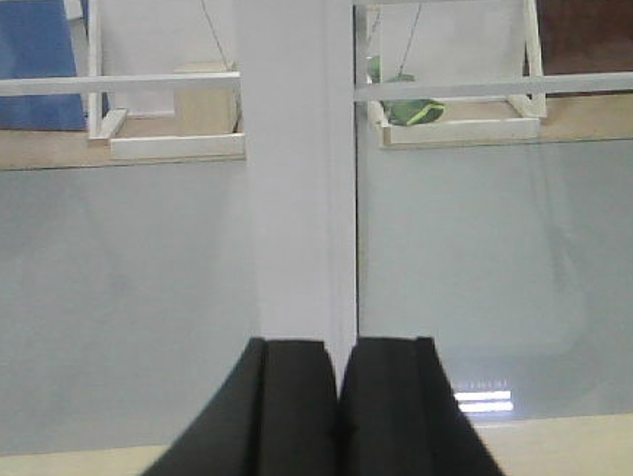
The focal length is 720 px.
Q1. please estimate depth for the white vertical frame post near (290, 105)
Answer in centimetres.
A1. Depth: 48.1 centimetres.

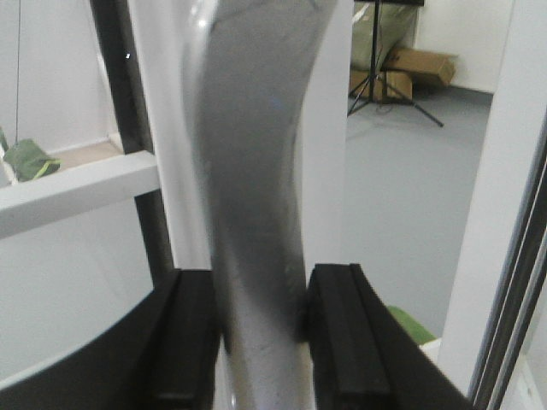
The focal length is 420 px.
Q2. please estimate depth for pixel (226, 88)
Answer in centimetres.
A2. Depth: 7.5 centimetres.

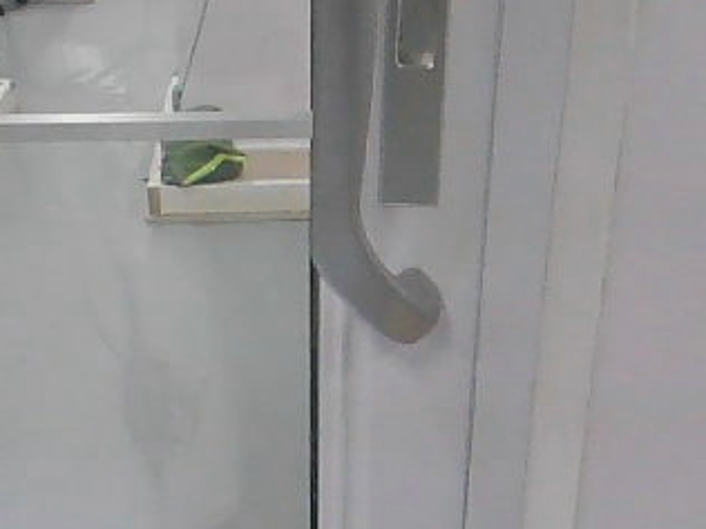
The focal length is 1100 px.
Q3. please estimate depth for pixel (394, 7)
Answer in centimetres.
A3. Depth: 45.5 centimetres.

